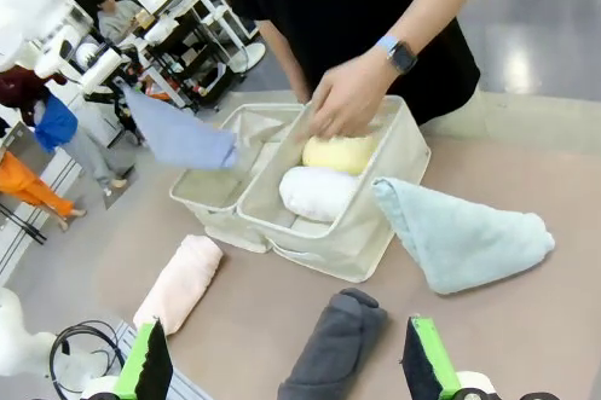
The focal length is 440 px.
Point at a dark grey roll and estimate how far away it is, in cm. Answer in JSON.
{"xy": [329, 361], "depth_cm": 55.5}
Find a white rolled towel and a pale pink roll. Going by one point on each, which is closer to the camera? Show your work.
White rolled towel: pixel (315, 191), depth ≈ 74.8 cm
Pale pink roll: pixel (179, 282), depth ≈ 82.5 cm
Comparison: 74.8 < 82.5
Closer to the camera: white rolled towel
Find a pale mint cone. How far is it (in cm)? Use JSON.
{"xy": [460, 241], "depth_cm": 52.6}
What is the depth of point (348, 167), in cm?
74.7
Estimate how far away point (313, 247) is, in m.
0.634
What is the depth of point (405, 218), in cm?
51.8
